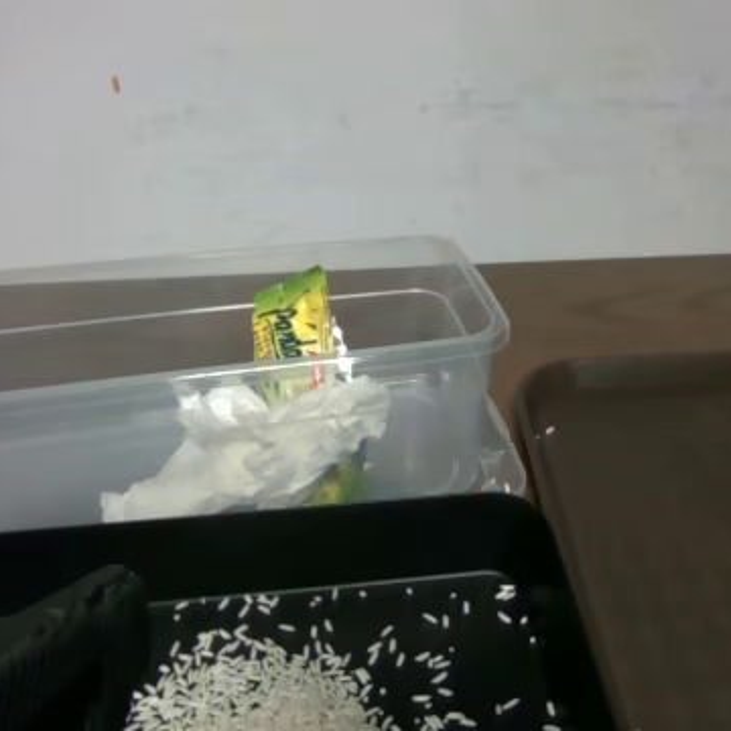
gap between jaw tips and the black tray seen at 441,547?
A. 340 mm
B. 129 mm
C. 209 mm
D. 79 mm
C
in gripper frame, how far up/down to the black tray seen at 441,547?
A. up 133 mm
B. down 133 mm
B
